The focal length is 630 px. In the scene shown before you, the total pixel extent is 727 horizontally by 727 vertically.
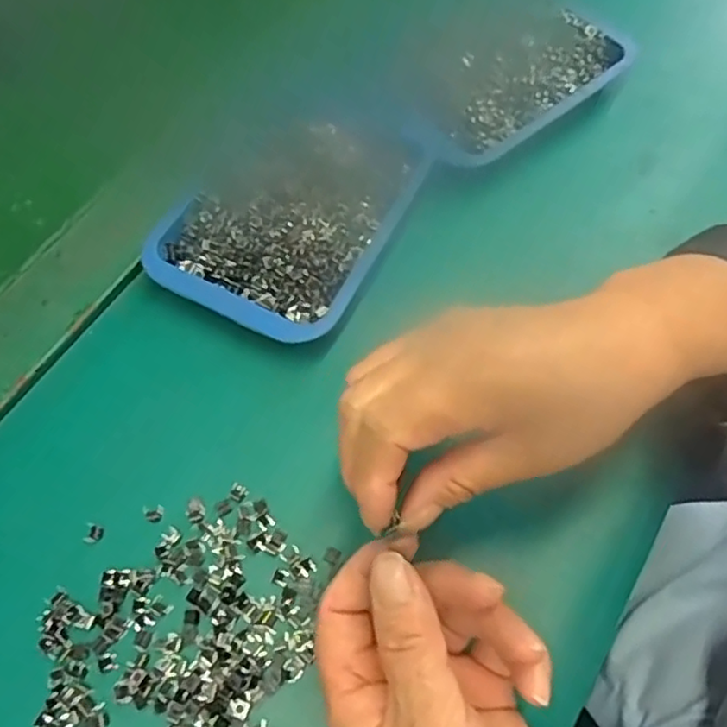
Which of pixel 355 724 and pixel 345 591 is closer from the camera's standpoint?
pixel 355 724

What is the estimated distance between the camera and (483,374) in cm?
20.2

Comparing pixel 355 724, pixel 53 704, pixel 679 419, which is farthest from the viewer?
pixel 679 419

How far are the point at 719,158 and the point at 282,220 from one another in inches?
10.73

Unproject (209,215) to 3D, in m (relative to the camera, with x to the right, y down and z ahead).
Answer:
(-0.086, -0.082, 0.348)

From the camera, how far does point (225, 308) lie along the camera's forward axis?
32.2 cm

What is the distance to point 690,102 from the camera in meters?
0.402

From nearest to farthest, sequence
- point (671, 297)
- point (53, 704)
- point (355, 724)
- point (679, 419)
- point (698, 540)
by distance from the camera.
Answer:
point (355, 724)
point (671, 297)
point (53, 704)
point (679, 419)
point (698, 540)

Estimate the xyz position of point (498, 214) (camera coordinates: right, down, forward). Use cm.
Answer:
(7.7, -8.5, 35.8)

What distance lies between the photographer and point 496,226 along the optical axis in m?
0.358

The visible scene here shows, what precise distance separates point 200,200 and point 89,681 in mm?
242

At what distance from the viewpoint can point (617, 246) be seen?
0.360m

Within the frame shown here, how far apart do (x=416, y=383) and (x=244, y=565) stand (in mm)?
135

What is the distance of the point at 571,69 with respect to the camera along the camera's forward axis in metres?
0.380

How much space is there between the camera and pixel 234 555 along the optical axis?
286mm

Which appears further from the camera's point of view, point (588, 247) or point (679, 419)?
point (588, 247)

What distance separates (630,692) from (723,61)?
40.5 centimetres

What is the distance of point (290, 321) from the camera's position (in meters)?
0.319

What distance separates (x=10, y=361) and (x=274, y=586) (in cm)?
18.5

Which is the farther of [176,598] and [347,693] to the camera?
[176,598]

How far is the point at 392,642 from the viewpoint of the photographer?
0.680 ft

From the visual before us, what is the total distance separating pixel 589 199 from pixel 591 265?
0.044m

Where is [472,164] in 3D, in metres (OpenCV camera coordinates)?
(0.063, -0.115, 0.362)
